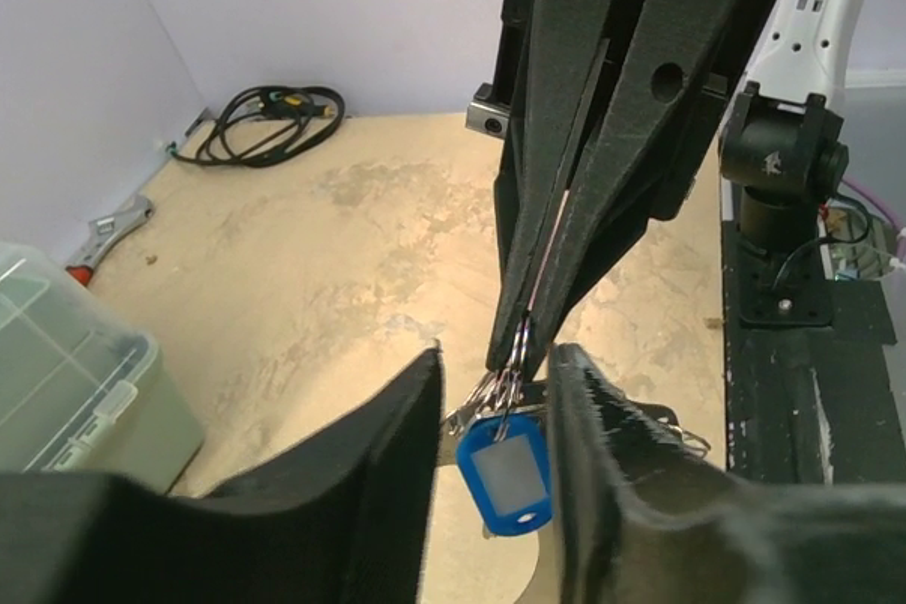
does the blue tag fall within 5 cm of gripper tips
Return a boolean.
true
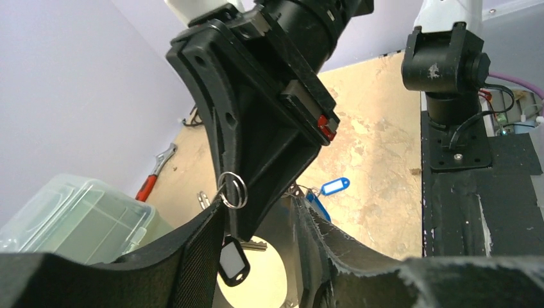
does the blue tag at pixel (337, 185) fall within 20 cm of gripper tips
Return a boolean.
false
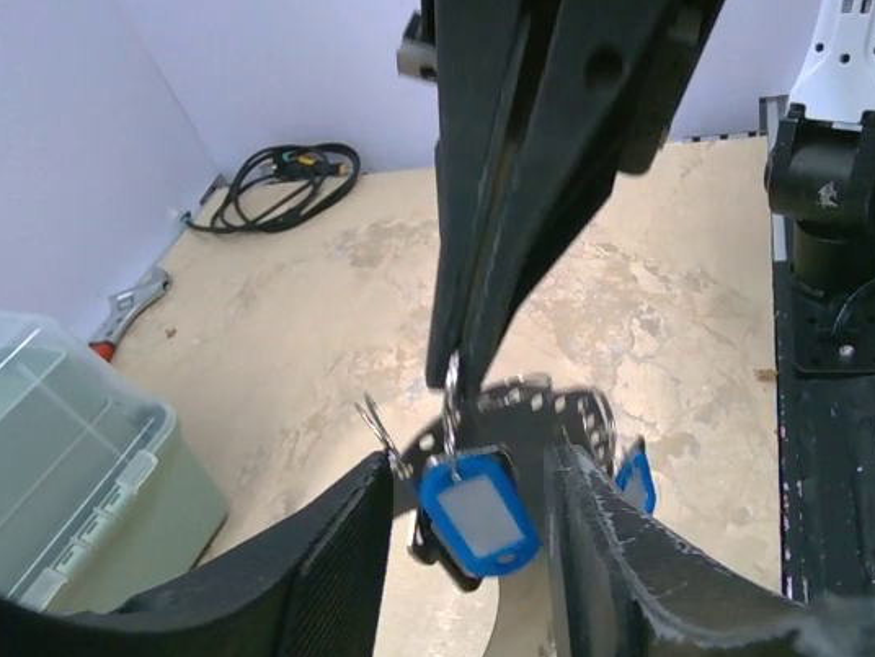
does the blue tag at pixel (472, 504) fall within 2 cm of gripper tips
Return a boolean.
false
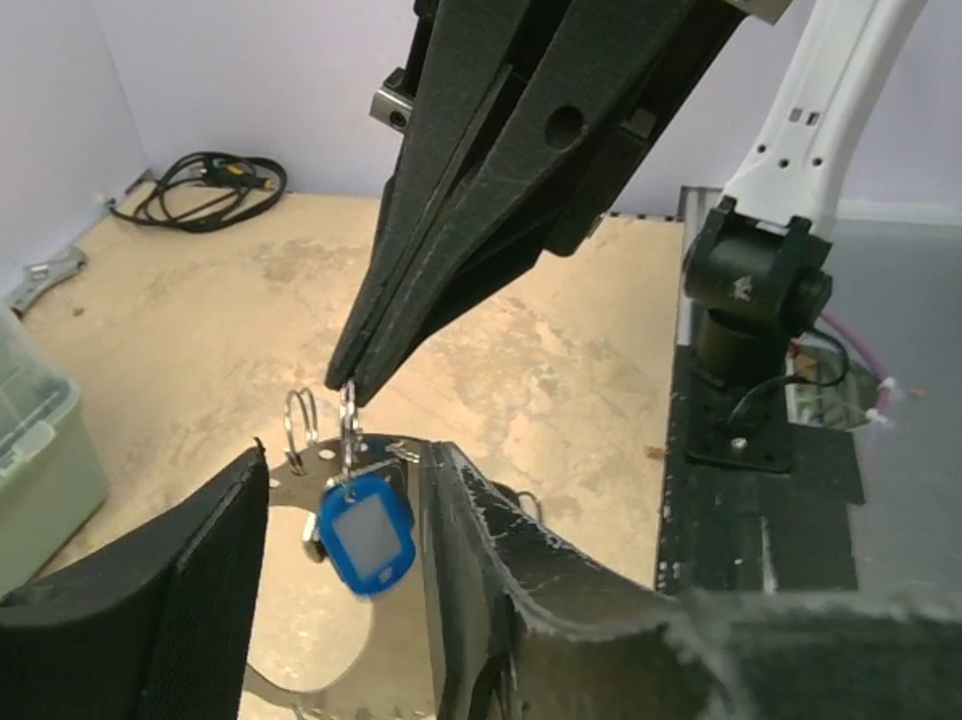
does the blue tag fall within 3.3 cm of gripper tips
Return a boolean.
true
